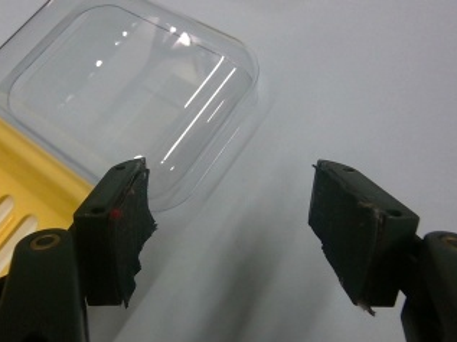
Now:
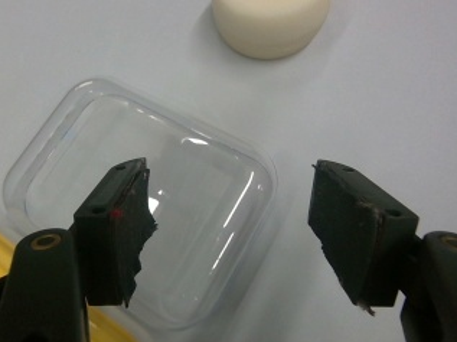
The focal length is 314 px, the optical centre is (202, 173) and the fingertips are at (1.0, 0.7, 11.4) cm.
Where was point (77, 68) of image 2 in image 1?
out of view
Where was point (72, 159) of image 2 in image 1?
[61, 60]
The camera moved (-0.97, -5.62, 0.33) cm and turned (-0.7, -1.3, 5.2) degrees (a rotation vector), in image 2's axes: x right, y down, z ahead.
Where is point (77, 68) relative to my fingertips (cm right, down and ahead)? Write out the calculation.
In image 1: out of view, so can't triangulate
Estimated depth: about 21.5 cm
Right of the camera = (x - centre x) * depth / focal length = (77 - 202) * 21.5 / 314 = -8.6 cm
Down from the camera = (y - centre y) * depth / focal length = (68 - 173) * 21.5 / 314 = -7.2 cm
From the fingertips = (right, down, depth) - fingertips = (-8.6, -7.2, 21.5) - (1.0, 0.7, 11.4) = (-9.6, -7.9, 10.1) cm
Between the fingers? no
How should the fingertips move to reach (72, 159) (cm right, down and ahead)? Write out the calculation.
In image 1: (61, 60)
Lens distortion: small
Without the rotation = (61, 60) rotated by (0.7, 1.3, -5.2) degrees = (59, 70)
Disparity in y = 70 - 159 = -89 px
Pixels from centre = 70 - 173 = -103 px
Depth = (focal length * move down - pixels from centre * move ahead) / disparity = (314 * (-5.62) - (-103) * 0.33) / (-89) = (-1764.68 - (-33.99)) / (-89) = -1730.69 / (-89) = 19.4 cm
Right of the camera = (x - centre x) * depth / focal length = (72 - 202) * 19.4 / 314 = -8.0 cm
Down from the camera = (y - centre y) * depth / focal length = (159 - 173) * 19.4 / 314 = -0.9 cm
From the fingertips = (right, down, depth) - fingertips = (-8.0, -0.9, 19.4) - (1.0, 0.7, 11.4) = (-9.0, -1.6, 8.0) cm
Between the fingers? no
